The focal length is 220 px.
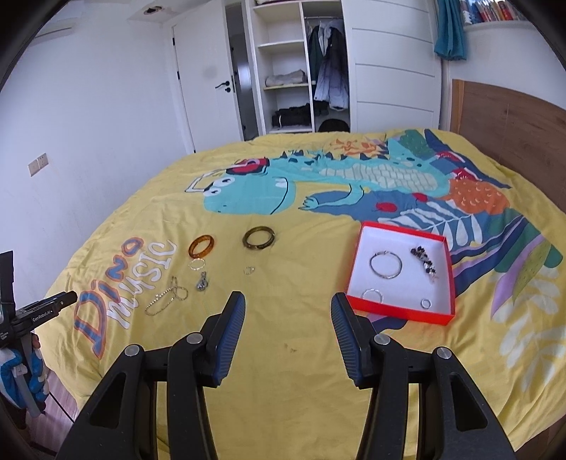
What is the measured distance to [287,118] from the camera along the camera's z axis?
1.575 metres

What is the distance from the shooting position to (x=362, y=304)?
339 millimetres

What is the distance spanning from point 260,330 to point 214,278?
0.550 ft

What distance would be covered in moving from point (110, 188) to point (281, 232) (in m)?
1.715

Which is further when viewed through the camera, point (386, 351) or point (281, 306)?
point (281, 306)

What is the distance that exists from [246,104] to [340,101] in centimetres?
91.2

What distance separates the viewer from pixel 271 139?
116.4 centimetres

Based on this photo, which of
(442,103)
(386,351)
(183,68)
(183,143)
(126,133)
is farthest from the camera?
(183,143)

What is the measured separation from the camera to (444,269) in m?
0.367

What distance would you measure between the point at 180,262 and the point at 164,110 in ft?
7.269

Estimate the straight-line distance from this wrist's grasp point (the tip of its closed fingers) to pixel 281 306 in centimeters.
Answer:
26.2

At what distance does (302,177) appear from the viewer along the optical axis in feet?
2.464

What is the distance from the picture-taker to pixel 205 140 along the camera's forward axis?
6.840ft

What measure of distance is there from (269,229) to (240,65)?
1.869m

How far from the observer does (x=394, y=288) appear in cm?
37.6

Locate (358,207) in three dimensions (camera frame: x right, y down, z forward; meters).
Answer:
(0.195, -0.094, 0.578)

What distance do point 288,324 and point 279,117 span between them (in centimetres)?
171.1

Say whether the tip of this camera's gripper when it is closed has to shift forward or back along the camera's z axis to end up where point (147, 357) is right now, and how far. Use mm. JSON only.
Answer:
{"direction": "back", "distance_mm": 65}

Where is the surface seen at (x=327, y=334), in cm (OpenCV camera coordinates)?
(6.3, 15.0, 32.5)

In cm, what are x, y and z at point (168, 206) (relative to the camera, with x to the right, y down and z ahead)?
(-44.6, -13.2, 71.9)

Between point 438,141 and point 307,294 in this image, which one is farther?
point 438,141

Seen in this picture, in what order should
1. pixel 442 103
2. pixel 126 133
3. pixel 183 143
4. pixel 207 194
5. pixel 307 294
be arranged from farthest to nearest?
1. pixel 183 143
2. pixel 126 133
3. pixel 442 103
4. pixel 207 194
5. pixel 307 294

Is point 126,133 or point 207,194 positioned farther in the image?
point 126,133

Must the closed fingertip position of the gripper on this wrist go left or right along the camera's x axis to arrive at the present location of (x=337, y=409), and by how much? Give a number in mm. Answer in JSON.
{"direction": "right", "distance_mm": 66}

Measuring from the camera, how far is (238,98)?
64.64 inches

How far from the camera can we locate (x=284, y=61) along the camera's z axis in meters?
1.504

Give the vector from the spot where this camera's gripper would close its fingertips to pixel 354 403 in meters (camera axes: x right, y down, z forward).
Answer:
(0.091, 0.186, 0.100)
